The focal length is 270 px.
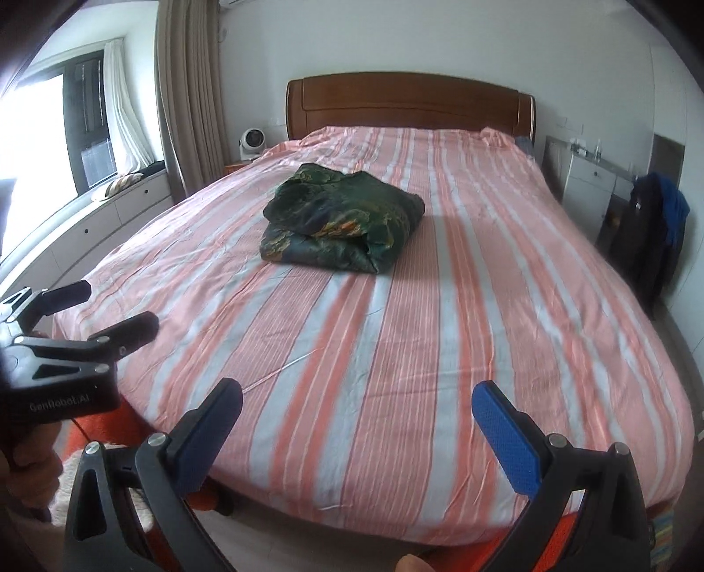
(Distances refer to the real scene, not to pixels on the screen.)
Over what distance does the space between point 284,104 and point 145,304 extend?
2.11 m

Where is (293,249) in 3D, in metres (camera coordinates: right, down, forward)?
(-0.107, -0.091, 0.451)

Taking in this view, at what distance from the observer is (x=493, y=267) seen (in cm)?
48.0

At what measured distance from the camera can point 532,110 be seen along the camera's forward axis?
1253mm

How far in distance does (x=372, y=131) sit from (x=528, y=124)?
3.840 feet

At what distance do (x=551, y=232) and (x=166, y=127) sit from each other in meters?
2.48

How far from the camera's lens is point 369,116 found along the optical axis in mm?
1549

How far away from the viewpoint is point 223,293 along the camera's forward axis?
0.42 meters

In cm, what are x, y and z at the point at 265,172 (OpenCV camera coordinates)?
(-37.9, -55.1, 100.7)

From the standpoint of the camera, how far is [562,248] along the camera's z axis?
21.98 inches

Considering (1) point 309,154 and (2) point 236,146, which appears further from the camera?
(2) point 236,146

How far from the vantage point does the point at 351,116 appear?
1577 millimetres

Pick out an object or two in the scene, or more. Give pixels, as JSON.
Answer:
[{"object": "window bench", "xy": [110, 207]}]

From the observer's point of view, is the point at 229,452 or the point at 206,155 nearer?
the point at 229,452

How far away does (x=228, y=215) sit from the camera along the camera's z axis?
0.69 meters

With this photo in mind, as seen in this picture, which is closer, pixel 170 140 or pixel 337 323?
pixel 337 323

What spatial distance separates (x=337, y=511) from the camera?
0.20 meters

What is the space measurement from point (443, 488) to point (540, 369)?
20.9 centimetres
